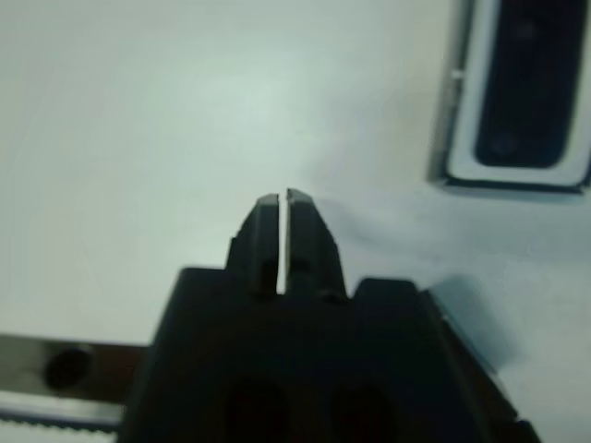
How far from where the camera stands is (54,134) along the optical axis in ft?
0.566

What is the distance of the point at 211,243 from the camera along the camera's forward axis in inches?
6.12

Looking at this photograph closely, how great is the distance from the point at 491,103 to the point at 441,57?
0.108ft

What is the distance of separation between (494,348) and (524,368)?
1.7 cm

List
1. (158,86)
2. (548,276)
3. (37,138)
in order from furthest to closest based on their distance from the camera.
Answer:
(37,138) → (158,86) → (548,276)

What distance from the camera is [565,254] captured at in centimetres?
10.9

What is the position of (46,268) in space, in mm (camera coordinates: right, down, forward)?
(-170, 33, 197)

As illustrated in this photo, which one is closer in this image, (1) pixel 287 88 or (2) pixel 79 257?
(1) pixel 287 88

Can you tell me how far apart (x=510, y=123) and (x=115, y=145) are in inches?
7.42

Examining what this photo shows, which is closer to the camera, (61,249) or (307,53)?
(307,53)

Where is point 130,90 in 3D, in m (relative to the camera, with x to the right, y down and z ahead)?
(-0.083, -0.074, 0.152)

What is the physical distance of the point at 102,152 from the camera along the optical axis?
165 millimetres

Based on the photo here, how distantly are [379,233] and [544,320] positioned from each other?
79 millimetres

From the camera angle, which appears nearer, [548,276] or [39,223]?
[548,276]

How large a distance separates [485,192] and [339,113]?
0.231ft

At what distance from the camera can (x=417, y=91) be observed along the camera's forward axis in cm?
11.4

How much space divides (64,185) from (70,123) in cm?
4.1

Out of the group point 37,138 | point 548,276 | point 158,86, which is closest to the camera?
point 548,276

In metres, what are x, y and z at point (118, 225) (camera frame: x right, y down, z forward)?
(-0.101, 0.002, 0.171)

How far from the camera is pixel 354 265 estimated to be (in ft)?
0.442

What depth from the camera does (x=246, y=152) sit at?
0.459 feet

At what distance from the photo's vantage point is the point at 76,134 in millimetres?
168

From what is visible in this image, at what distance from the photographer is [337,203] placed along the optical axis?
0.432 feet
